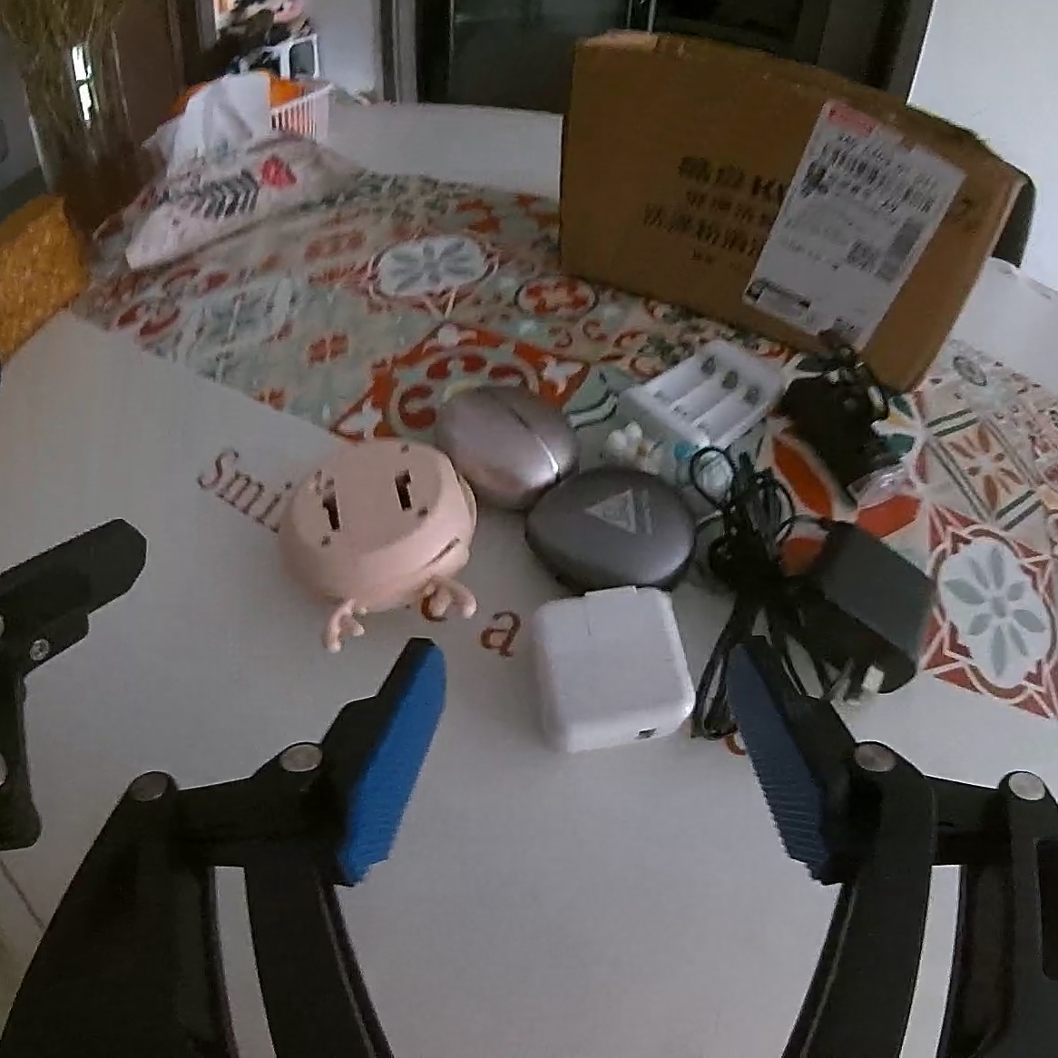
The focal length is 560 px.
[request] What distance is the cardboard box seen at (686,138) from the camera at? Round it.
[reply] Somewhere near 23 cm.
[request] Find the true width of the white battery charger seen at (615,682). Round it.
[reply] Roughly 4 cm.
